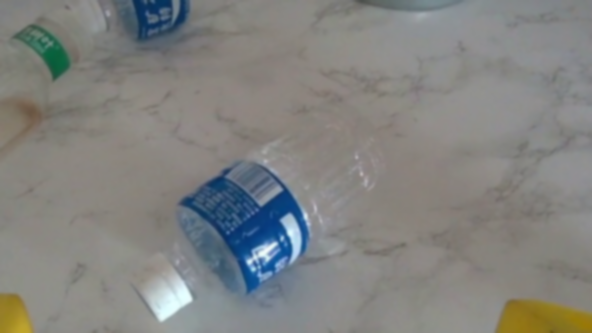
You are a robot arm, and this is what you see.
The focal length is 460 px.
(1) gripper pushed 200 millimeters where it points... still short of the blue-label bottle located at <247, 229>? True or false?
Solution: false
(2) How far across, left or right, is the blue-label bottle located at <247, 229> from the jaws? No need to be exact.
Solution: left: 8 millimeters
